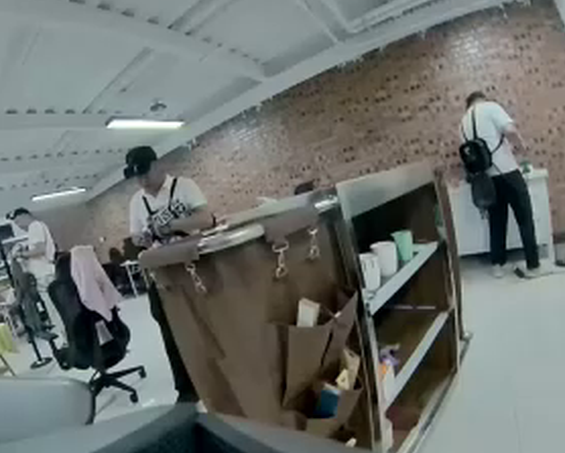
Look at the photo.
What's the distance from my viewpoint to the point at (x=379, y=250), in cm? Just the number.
92.6
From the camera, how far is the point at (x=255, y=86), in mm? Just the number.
4095
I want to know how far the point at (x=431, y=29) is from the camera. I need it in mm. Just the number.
2975
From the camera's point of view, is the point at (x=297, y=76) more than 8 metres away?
No.
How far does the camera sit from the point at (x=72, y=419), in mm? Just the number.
100
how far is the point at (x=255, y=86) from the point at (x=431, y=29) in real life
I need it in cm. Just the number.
225.5
